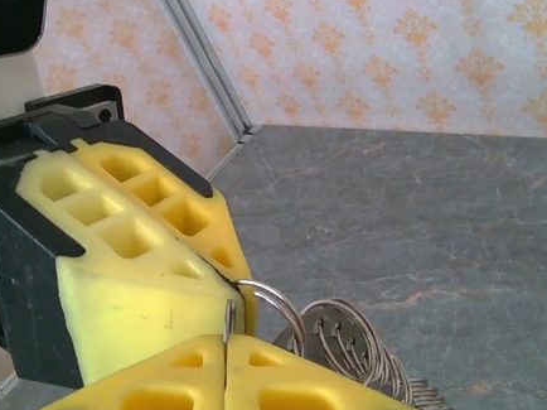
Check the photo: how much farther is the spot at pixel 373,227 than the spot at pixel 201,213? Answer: approx. 20.1in
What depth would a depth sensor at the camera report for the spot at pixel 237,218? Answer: approx. 30.2in
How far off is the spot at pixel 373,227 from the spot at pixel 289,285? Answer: approx. 5.1in
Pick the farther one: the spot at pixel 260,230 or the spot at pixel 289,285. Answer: the spot at pixel 260,230
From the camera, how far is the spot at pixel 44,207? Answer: approx. 4.2in
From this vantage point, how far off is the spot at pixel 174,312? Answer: approx. 4.1in
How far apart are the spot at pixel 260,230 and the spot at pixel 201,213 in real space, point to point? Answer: approx. 23.6in
